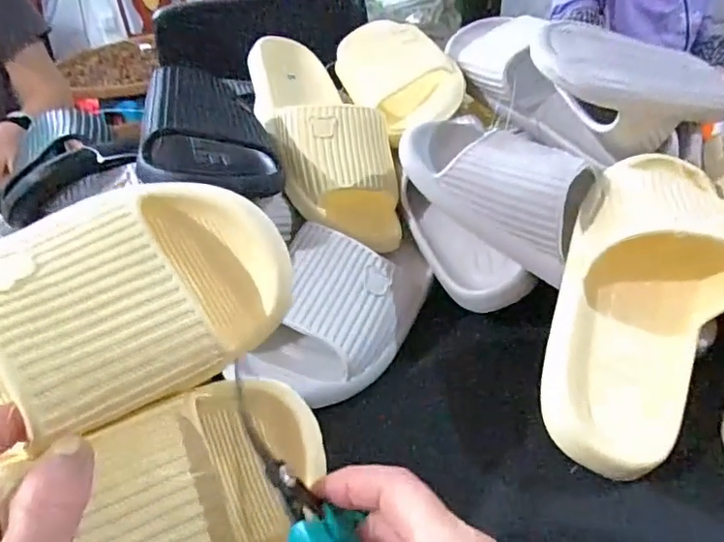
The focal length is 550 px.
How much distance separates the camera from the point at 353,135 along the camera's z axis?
49.3cm

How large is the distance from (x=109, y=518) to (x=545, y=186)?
1.039 feet

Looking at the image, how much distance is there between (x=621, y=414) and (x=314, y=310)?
0.216m

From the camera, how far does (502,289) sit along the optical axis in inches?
17.19

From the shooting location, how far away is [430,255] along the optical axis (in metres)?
0.491

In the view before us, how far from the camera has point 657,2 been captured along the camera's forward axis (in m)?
1.140

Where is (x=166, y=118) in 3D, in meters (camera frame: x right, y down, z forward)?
(-0.147, -0.115, 0.418)

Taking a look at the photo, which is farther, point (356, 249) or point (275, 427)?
point (356, 249)

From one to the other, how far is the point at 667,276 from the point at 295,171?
300 mm

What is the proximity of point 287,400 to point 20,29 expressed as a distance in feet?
3.682

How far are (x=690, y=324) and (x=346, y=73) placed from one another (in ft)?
1.316

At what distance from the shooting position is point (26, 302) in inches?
8.72

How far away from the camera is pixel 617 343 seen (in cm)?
36.1

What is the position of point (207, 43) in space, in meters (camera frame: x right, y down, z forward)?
(-0.347, -0.512, 1.242)

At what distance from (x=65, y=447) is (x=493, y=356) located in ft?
1.008

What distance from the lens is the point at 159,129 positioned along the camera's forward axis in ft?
1.358

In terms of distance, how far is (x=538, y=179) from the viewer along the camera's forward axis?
380 millimetres

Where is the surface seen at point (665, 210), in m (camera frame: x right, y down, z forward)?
(0.204, -0.041, 0.372)

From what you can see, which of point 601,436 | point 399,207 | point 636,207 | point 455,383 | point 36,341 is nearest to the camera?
point 36,341

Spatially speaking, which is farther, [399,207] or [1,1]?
[1,1]

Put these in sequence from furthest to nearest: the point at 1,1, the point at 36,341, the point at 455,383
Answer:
the point at 1,1 → the point at 455,383 → the point at 36,341

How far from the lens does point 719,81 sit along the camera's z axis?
52.7 centimetres
